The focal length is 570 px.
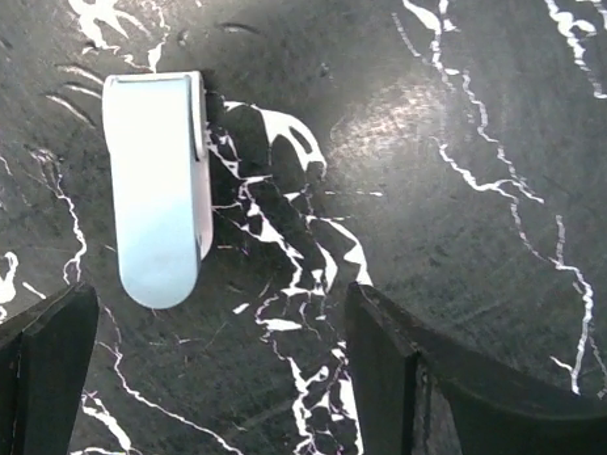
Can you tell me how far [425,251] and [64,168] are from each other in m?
0.128

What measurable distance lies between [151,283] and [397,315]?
0.071m

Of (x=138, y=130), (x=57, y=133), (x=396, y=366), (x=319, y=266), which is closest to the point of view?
(x=396, y=366)

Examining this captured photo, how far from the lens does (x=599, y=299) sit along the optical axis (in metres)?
0.222

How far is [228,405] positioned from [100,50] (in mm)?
139

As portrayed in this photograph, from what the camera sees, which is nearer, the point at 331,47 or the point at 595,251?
the point at 331,47

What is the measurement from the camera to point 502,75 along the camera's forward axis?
18.9 cm

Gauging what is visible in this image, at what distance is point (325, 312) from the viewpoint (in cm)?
21.2

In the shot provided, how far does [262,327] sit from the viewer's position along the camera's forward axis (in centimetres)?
21.1

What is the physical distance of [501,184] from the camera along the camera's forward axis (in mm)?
202

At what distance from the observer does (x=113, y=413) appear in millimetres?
217

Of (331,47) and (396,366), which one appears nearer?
(396,366)

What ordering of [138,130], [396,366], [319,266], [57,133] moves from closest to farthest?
[396,366] → [138,130] → [57,133] → [319,266]

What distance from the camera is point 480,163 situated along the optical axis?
198 mm

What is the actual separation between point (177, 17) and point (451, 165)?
102mm

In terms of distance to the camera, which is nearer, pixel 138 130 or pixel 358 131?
pixel 138 130

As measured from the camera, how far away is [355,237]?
0.203 metres

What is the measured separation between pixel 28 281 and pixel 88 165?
5.0 cm

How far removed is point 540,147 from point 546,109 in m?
0.013

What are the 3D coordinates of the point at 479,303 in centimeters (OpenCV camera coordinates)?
(6.4, 2.8, 21.7)

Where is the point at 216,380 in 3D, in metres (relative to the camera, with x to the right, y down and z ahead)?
(-0.034, 0.059, 0.217)

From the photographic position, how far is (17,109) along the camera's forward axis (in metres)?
0.174

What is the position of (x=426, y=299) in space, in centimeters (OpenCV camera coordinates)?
(4.4, 2.7, 21.5)
